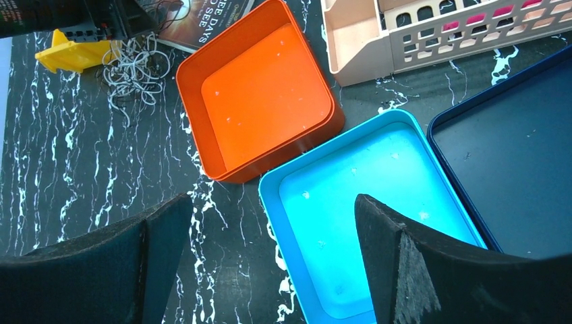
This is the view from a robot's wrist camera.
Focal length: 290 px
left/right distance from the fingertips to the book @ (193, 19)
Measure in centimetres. 14.0 cm left.
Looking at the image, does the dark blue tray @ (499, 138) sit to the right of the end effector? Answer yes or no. Yes.
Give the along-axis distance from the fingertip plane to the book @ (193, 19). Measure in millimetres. Roughly 411 mm.
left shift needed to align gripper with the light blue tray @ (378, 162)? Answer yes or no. No.
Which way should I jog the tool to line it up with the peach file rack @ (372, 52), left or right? Right.
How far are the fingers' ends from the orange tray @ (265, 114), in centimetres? Roughly 27.8 cm.
